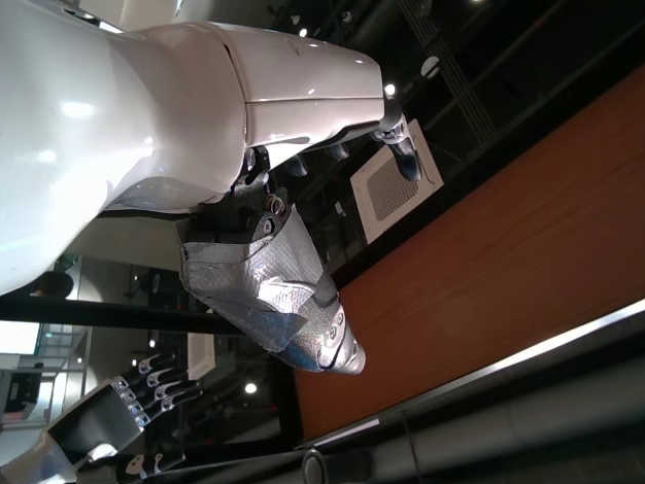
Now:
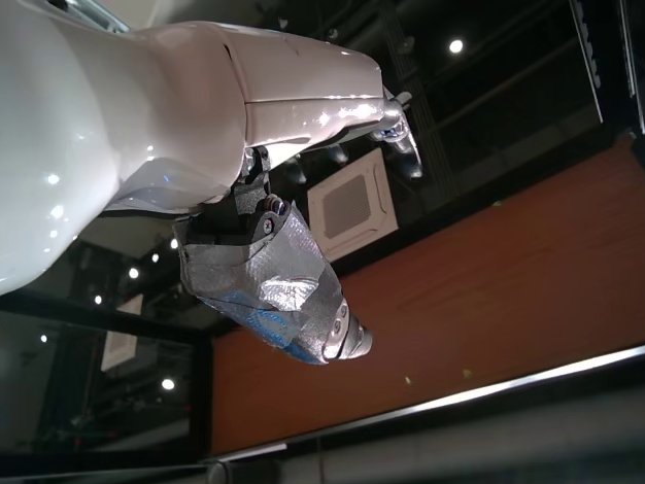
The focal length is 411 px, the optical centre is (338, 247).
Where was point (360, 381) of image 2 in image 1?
[445, 343]
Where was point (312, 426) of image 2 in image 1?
[403, 398]
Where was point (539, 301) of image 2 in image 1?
[640, 216]
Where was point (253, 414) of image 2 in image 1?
[340, 395]
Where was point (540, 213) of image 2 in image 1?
[622, 119]
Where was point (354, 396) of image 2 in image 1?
[443, 360]
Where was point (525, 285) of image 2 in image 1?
[620, 202]
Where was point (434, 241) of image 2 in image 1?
[500, 179]
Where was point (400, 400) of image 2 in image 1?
[494, 354]
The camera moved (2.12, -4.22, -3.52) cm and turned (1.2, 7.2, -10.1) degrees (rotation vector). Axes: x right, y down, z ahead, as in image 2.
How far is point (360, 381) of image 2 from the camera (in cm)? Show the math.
Same point in image 1: (445, 343)
Lens distortion: small
Corrected for the turn = (445, 343) rotated by (-1.2, -7.2, 10.1) degrees = (373, 362)
Shift in y = 362 − 381 = -19 px
Pixels from centre = 362 − 247 = 115 px
Depth = (focal length × move down − pixels from centre × move ahead) / shift = (411 × (-4.22) − 115 × (-3.52)) / (-19) = (-1734.42 − (-404.8)) / (-19) = -1329.62 / (-19) = 70.0 cm
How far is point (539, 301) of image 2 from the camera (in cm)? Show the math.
Same point in image 1: (640, 216)
Lens distortion: small
Corrected for the turn = (640, 216) rotated by (-1.2, -7.2, 10.1) degrees = (567, 272)
Shift in y = 272 − 301 = -29 px
Pixels from centre = 272 − 247 = 25 px
Depth = (focal length × move down − pixels from centre × move ahead) / shift = (411 × (-4.22) − 25 × (-3.52)) / (-29) = (-1734.42 − (-88)) / (-29) = -1646.42 / (-29) = 56.8 cm
